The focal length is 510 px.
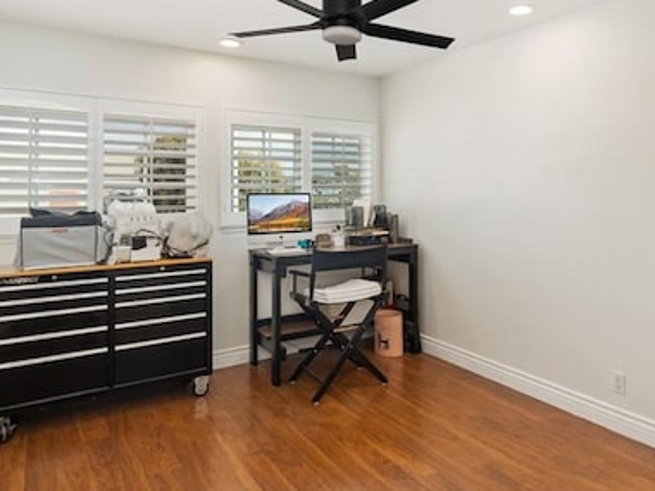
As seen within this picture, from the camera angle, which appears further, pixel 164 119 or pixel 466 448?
pixel 164 119

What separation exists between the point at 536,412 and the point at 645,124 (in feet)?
5.81

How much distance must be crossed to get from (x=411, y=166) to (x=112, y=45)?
235 centimetres

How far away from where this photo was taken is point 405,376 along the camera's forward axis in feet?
12.2

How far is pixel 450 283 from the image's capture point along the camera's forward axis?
12.9ft

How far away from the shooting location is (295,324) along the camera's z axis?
4.19 m

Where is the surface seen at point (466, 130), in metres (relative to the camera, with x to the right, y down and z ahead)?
(1.04, -0.86, 3.65)

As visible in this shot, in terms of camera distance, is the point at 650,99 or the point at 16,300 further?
the point at 16,300

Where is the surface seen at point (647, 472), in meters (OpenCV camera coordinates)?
(1.49, 1.06, 2.28)

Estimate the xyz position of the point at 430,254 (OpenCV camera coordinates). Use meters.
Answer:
(0.86, 0.07, 4.16)

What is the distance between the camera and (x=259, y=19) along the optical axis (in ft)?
10.3

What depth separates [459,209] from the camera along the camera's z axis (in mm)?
3793

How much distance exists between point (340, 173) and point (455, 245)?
128 cm

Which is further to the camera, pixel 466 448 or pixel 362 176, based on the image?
pixel 362 176

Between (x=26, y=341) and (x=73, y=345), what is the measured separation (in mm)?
217

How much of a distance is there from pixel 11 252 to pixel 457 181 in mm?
2946

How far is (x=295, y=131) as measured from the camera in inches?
169

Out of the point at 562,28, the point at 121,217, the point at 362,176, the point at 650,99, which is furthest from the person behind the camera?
the point at 362,176

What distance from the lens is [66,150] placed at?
3.58 meters

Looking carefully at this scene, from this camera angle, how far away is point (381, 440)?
282 cm

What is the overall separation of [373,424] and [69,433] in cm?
165

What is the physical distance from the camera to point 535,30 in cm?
300

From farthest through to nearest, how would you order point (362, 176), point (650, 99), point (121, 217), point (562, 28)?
1. point (362, 176)
2. point (121, 217)
3. point (562, 28)
4. point (650, 99)
